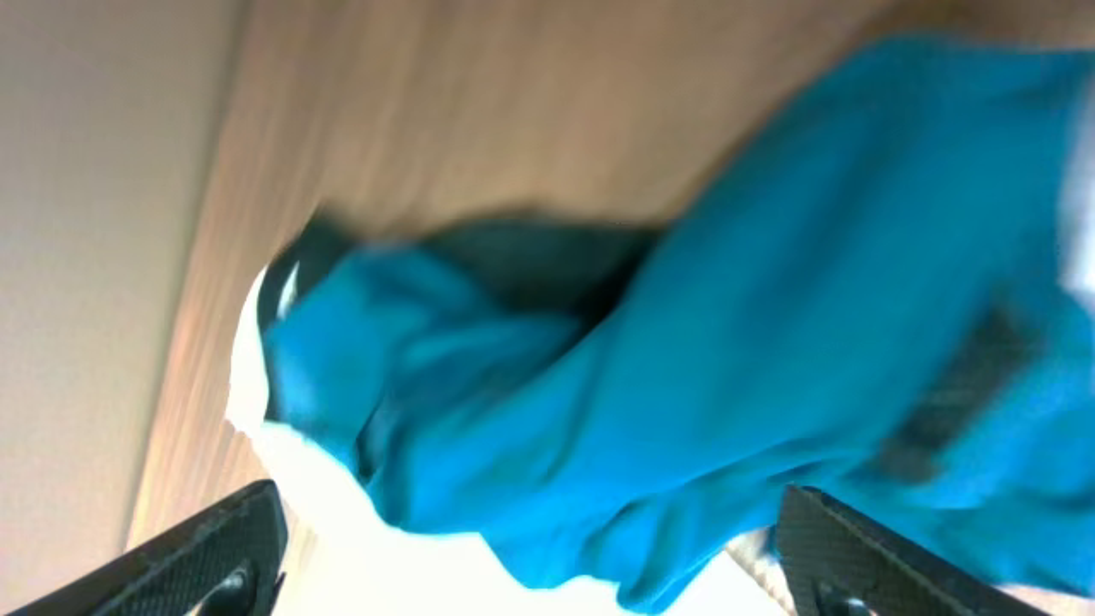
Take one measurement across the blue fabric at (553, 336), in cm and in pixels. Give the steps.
Physical size ≈ 52.6 cm
Edge pixels: (268, 350), (1081, 311)
Size in pixels = √((1081 − 268)² + (350 − 311)²) = 814 px
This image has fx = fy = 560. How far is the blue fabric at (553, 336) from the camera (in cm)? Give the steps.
Depth = focal length × physical size / size in pixels = 560 × 52.6 / 814 = 36.2 cm
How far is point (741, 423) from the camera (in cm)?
30.7
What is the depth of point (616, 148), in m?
0.376
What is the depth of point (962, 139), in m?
0.275
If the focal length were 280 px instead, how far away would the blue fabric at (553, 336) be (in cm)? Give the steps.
Depth = focal length × physical size / size in pixels = 280 × 52.6 / 814 = 18.1 cm
